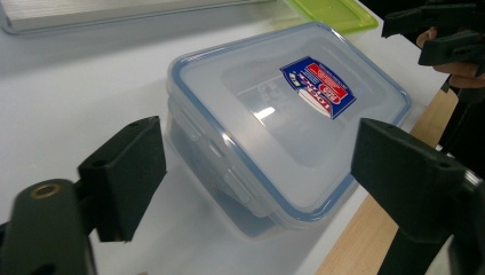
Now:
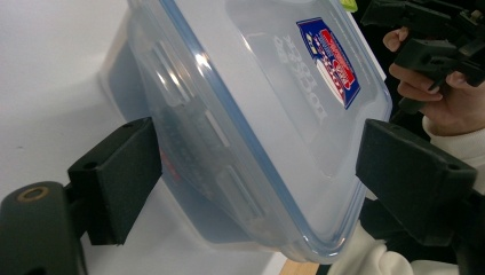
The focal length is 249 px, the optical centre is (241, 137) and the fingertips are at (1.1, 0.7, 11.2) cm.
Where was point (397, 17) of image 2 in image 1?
[419, 21]
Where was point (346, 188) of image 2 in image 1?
[329, 175]
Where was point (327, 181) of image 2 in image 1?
[309, 172]
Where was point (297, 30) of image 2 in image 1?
[281, 73]
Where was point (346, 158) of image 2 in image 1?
[330, 155]
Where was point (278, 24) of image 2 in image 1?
[264, 73]
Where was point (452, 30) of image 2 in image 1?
[481, 15]
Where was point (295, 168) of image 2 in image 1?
[277, 165]
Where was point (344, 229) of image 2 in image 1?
[328, 205]
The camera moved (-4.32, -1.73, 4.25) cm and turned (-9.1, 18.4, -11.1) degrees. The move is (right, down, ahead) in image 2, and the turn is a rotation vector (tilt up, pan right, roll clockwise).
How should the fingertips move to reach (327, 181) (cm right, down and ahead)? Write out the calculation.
Match in image 1: (309, 172)
Lens distortion: small
With the camera's turn undone = (309, 172) rotated by (9.1, -18.4, 11.1) degrees = (224, 136)
Shift in x = 224 - 327 = -103 px
Pixels from centre = 224 - 241 = -17 px
Depth = (focal length × move right - pixels from centre × move ahead) / shift = (249 × (-4.32) - (-17) × 4.25) / (-103) = (-1075.68 - (-72.25)) / (-103) = -1003.43 / (-103) = 9.7 cm
Right of the camera = (x - centre x) × depth / focal length = (327 - 241) × 9.7 / 249 = 3.4 cm
Down from the camera = (y - centre y) × depth / focal length = (181 - 137) × 9.7 / 249 = 1.7 cm
From the fingertips = (right, down, depth) - fingertips = (3.4, 1.7, 9.7) - (1.1, 0.7, 11.2) = (2.3, 1.0, -1.5) cm
Would closing now pinch that exact spot? maybe
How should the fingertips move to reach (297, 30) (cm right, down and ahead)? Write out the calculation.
Match in image 1: (281, 73)
Lens distortion: small
With the camera's turn undone = (281, 73) rotated by (9.1, -18.4, 11.1) degrees = (217, 31)
Shift in x = 217 - 297 = -80 px
Pixels from centre = 217 - 241 = -24 px
Depth = (focal length × move right - pixels from centre × move ahead) / shift = (249 × (-4.32) - (-24) × 4.25) / (-80) = (-1075.68 - (-102)) / (-80) = -973.68 / (-80) = 12.2 cm
Right of the camera = (x - centre x) × depth / focal length = (297 - 241) × 12.2 / 249 = 2.7 cm
Down from the camera = (y - centre y) × depth / focal length = (30 - 137) × 12.2 / 249 = -5.2 cm
From the fingertips = (right, down, depth) - fingertips = (2.7, -5.2, 12.2) - (1.1, 0.7, 11.2) = (1.6, -5.9, 1.0) cm
Would closing now pinch that exact spot? no
